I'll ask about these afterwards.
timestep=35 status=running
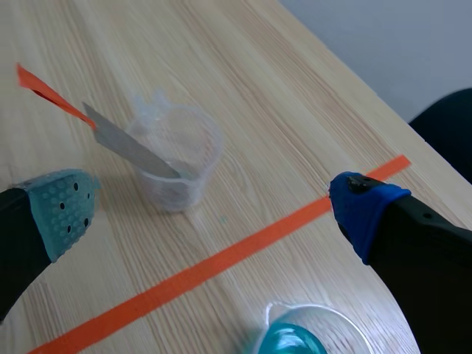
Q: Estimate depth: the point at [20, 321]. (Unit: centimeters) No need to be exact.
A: Its depth is about 25 centimetres.
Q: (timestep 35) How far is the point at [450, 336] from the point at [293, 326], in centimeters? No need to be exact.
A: Approximately 22 centimetres.
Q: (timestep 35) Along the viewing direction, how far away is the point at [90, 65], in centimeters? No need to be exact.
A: The camera is 42 centimetres from the point at [90, 65].
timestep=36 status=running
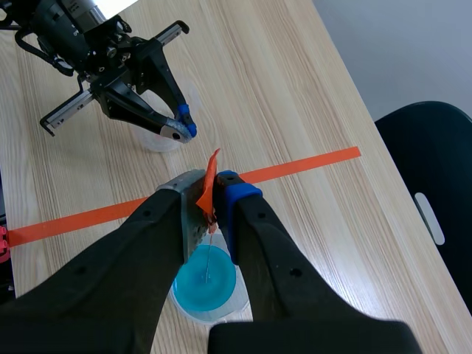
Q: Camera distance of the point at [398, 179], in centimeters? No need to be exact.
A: It's 53 centimetres away.
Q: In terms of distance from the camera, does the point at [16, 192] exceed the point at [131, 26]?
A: Nope
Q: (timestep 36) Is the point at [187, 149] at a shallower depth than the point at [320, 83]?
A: Yep
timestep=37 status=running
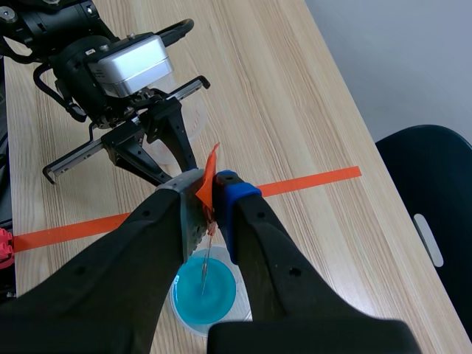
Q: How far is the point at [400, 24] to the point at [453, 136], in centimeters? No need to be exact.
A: Just about 45 centimetres.
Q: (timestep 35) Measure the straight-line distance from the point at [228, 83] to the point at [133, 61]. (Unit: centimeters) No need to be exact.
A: Approximately 15 centimetres.
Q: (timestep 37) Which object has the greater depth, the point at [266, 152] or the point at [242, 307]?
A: Looks like the point at [266, 152].
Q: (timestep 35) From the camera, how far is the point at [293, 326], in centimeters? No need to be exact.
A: I'd estimate 26 centimetres.
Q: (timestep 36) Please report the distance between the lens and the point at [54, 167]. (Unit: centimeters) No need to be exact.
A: About 38 centimetres from the camera.
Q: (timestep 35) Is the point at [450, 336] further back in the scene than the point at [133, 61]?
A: Nope
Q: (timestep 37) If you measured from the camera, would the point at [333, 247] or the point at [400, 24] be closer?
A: The nearer one is the point at [333, 247].
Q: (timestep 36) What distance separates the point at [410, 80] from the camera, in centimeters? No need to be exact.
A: Depth: 98 centimetres.
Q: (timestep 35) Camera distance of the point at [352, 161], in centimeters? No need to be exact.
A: The point at [352, 161] sits about 42 centimetres away.
